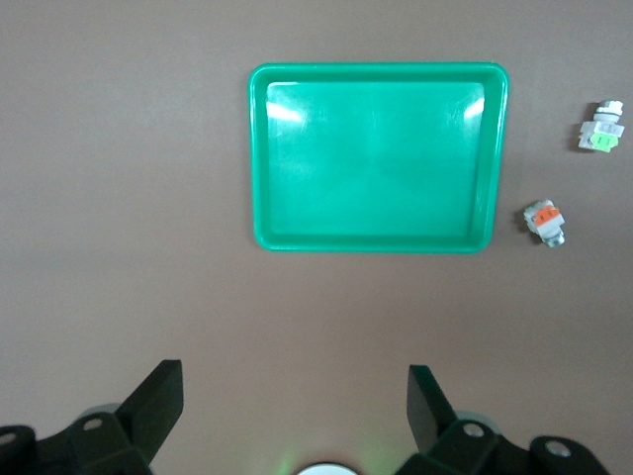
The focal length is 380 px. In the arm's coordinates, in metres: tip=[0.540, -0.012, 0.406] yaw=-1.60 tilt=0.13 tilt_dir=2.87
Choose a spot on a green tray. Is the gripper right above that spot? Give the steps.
Green tray: at (377, 157)
Where the gripper would land: (321, 223)
Gap right in the image ≈ 0.080 m
Gap up in the image ≈ 0.093 m
Image right, in the arm's axes = (cos(yaw), sin(yaw)) = (cos(-1.60), sin(-1.60)) = (-0.029, -1.000)
Image up, in the arm's axes = (-sin(yaw), cos(yaw)) = (1.000, -0.029)
Move = gap right × image right + gap up × image up = 0.080 × (-0.029, -1.000) + 0.093 × (1.000, -0.029) = (0.091, -0.083) m
Goal = tip + move = (0.540, -0.012) + (0.091, -0.083) = (0.631, -0.095) m
Length of the move = √(0.091² + (-0.083)²) = 0.123 m
Lined up (within 0.02 m)? 0.123 ≥ 0.02, so no
